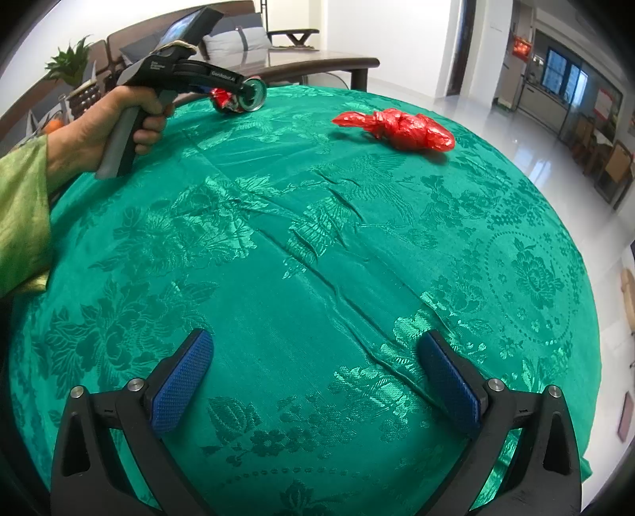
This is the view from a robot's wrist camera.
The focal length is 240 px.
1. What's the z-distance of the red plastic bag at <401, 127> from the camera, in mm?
roughly 202 mm
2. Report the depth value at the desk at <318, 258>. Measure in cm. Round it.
roughly 13 cm
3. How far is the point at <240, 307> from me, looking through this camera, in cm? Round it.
roughly 12 cm
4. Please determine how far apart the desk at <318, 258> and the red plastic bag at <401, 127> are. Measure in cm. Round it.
roughly 17 cm
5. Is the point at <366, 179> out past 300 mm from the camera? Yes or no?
no
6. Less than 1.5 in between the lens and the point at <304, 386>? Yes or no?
no
